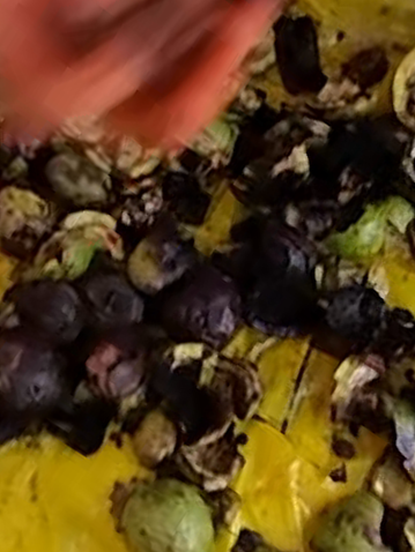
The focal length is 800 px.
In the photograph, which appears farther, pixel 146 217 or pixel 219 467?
pixel 146 217

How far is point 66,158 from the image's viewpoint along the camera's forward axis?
0.476m

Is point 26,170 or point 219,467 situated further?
point 26,170

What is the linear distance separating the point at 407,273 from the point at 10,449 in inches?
9.35

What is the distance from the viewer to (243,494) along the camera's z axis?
1.345 feet

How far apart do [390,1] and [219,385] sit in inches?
11.09

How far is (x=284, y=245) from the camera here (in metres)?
0.446

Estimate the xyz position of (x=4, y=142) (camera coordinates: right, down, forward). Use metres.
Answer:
(-0.119, -0.078, 0.491)

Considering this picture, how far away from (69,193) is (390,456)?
234 mm

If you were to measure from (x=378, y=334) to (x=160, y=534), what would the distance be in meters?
0.157

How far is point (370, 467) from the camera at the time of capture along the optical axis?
40.7 centimetres

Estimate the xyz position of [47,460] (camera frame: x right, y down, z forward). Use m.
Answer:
(-0.084, 0.098, 0.425)

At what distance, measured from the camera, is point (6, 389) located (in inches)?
16.33

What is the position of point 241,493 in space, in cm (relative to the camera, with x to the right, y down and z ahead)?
(1.7, 11.3, 40.9)

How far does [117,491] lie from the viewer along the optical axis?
0.417 meters

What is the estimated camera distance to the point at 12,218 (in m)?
0.463

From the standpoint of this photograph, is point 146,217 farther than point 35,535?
Yes

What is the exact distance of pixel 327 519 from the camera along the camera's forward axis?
0.401 m

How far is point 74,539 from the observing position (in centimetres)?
40.7

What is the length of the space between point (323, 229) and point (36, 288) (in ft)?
0.536

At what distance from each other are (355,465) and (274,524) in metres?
0.052
